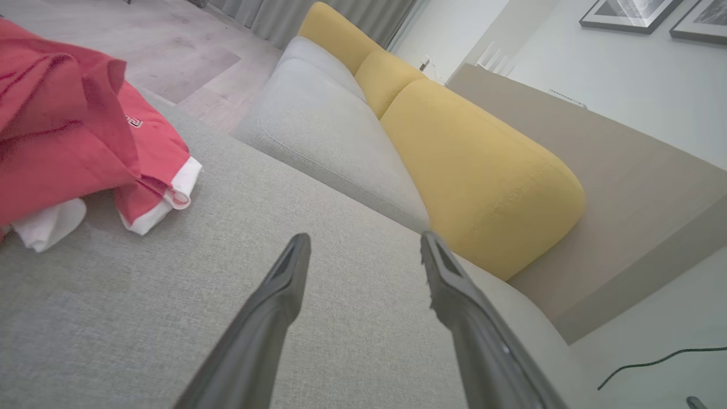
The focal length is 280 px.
**Q: distance between the point at (132, 31) and the garment at pixel (68, 130), in inches?**
68.5

**Does the garment at pixel (68, 130) or the point at (162, 133) sit farther from the camera?**
point at (162, 133)

**What is the depth value of the point at (109, 66), in inches?**
6.2

**Which of the point at (519, 306) and the point at (634, 71) is at the front, depth-wise?**
point at (519, 306)

**The point at (189, 276) or the point at (132, 31), farther from camera?**
point at (132, 31)

**how far is the point at (162, 133) from the point at (189, 276) in real life
Measure in inches.**
5.9

**For this image, determine the depth of the point at (339, 395). Measure in inches.**
8.7

